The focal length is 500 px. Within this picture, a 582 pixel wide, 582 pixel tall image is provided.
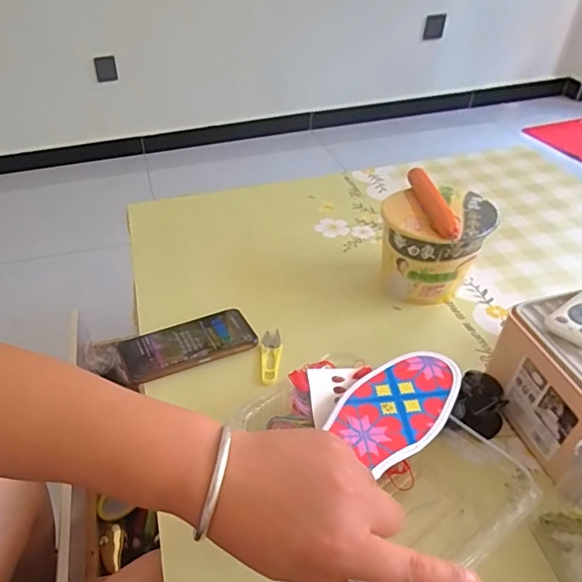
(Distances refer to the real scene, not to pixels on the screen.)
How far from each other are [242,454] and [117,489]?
2.79 inches

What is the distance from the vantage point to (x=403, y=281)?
0.693 meters

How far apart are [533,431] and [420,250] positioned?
0.805 feet

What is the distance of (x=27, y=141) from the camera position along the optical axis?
2078 mm

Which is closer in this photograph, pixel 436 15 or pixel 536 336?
pixel 536 336

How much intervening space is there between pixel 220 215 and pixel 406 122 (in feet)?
6.883

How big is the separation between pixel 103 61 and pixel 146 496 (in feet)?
7.497

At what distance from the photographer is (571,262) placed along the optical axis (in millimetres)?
792

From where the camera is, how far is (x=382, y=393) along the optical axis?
0.489 metres

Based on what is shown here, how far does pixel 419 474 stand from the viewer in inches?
18.94

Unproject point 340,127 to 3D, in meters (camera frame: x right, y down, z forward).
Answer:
(0.210, -0.766, 2.710)

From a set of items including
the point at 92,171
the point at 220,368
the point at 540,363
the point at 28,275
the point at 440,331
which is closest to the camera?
the point at 540,363

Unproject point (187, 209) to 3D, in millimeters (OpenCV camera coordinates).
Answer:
(-190, -140, 915)

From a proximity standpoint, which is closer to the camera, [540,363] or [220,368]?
[540,363]

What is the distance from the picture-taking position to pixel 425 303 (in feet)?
2.298

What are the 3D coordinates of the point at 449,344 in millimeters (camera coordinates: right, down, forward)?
(184, 71, 644)

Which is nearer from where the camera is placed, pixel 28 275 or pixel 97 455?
pixel 97 455

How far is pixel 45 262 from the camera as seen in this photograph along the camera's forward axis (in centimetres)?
163.2

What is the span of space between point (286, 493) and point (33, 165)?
2.304 meters

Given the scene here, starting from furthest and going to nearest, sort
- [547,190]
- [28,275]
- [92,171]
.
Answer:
[92,171], [28,275], [547,190]

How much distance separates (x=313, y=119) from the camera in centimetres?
262.6

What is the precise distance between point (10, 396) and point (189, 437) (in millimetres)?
99

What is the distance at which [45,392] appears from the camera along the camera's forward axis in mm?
249
